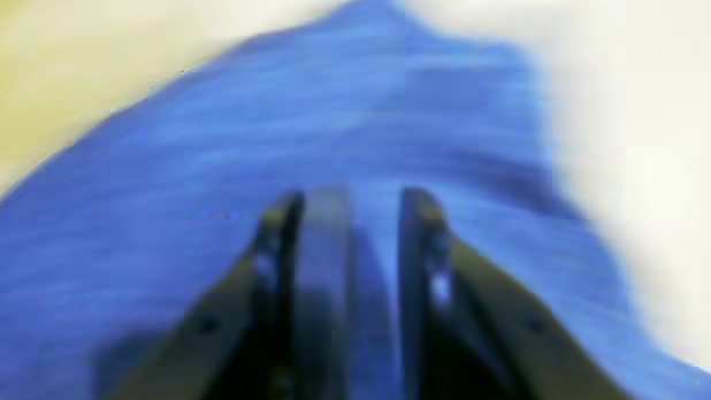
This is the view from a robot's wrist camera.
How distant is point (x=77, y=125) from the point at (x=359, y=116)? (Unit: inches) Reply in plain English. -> The distance from the point at (x=359, y=116) to point (x=77, y=125) is 3.4 in.
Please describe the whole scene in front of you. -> Soft-looking blue material fills most of the view, and everything is quite blurry. The background is yellowish at the upper left and whitish on the right. Two dark gripper fingers reach up from the bottom edge.
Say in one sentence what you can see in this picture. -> A blurry close-up shows blue material that looks like fabric, with dark gripper fingers in front of it and a pale background behind.
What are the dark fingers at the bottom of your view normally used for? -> Gripping and holding objects.
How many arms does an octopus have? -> An octopus has eight arms.
